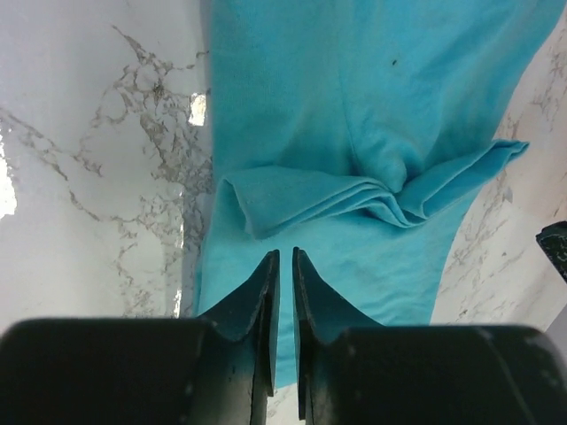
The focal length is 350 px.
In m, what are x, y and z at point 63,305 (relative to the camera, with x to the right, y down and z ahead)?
(-0.106, 0.043, 0.162)

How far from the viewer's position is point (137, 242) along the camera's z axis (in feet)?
0.536

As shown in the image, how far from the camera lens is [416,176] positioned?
7.68 inches

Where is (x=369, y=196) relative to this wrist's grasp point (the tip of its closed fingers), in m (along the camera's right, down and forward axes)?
(0.040, -0.027, 0.013)

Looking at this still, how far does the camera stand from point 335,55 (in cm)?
15.0

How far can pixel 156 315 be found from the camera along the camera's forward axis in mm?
191

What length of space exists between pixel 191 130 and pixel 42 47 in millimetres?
57

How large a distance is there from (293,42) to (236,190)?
63 mm

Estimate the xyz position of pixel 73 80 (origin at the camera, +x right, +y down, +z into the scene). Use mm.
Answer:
(-75, -47, 121)

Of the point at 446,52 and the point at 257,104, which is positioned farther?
the point at 446,52

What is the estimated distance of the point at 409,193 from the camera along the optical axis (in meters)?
0.186

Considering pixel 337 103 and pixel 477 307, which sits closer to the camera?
pixel 337 103

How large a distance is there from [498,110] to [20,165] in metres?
0.263

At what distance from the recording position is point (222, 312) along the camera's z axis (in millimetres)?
83

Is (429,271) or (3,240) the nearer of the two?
(3,240)

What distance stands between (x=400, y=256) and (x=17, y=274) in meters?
0.223

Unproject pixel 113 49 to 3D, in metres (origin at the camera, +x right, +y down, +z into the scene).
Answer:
(-0.062, -0.058, 0.121)

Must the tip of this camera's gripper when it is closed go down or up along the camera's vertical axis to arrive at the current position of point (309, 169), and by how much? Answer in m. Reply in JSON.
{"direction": "up", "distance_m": 0.041}

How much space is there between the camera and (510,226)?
34.4 centimetres

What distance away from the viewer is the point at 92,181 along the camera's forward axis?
0.461 feet

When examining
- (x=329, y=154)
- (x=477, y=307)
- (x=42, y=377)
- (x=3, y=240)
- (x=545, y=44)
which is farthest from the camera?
(x=477, y=307)

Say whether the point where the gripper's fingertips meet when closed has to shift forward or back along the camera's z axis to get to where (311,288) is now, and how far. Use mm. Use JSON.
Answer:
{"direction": "back", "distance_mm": 48}

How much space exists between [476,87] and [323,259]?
0.457 ft

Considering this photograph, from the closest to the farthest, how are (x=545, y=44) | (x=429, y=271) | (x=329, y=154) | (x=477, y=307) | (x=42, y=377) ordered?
(x=42, y=377) → (x=329, y=154) → (x=545, y=44) → (x=429, y=271) → (x=477, y=307)

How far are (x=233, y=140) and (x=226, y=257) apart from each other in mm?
59

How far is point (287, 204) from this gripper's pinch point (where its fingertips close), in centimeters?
2.3

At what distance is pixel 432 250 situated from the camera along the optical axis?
271 mm
